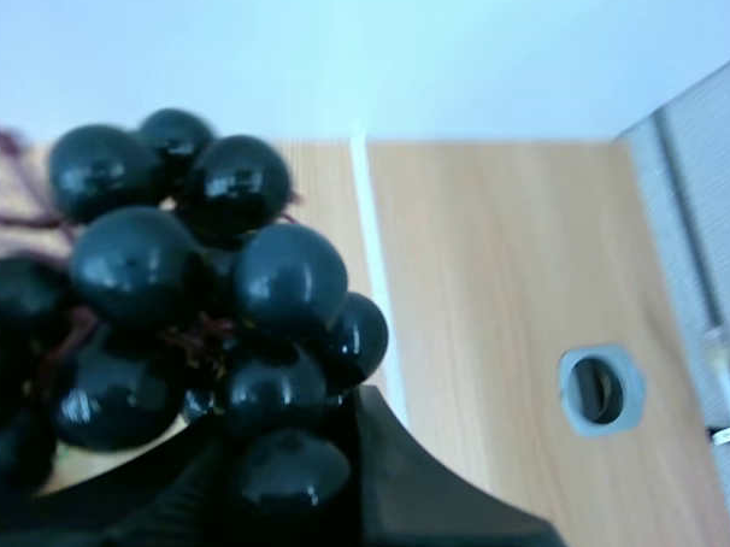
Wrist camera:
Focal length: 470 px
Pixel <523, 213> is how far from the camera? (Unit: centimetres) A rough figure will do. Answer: 40 cm
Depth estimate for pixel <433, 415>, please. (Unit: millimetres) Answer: 340 mm
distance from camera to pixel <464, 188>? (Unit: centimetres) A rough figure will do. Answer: 39 cm
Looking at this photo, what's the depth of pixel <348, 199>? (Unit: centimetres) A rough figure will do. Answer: 36 cm
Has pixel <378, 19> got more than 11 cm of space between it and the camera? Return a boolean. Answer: True
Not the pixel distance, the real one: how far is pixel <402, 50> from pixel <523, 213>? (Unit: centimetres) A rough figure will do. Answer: 19 cm
